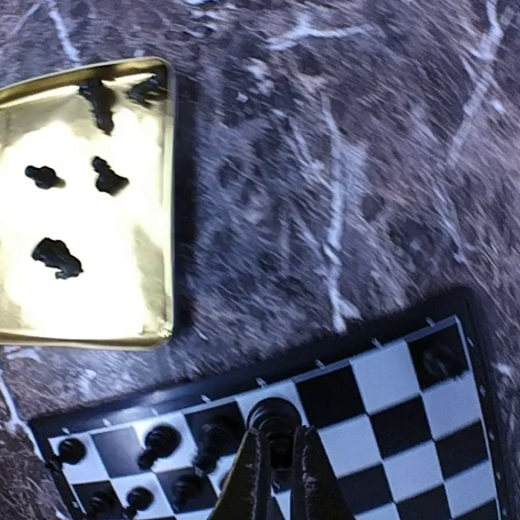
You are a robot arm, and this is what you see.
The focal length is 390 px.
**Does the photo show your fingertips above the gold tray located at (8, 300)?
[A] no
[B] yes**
[A]

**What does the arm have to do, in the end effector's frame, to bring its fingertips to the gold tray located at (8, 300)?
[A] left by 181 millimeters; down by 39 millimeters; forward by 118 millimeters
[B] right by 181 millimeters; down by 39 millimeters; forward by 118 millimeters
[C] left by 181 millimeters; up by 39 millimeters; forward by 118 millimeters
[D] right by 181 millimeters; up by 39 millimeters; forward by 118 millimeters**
[A]

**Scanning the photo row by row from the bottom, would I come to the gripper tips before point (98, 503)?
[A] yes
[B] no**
[B]

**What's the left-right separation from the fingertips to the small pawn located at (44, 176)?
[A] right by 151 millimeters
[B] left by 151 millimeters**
[B]

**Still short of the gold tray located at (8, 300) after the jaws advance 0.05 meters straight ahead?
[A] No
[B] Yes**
[B]

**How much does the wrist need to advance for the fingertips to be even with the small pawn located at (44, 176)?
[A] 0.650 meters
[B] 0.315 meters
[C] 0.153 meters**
[C]

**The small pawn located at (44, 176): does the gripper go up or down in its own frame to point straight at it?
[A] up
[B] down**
[A]

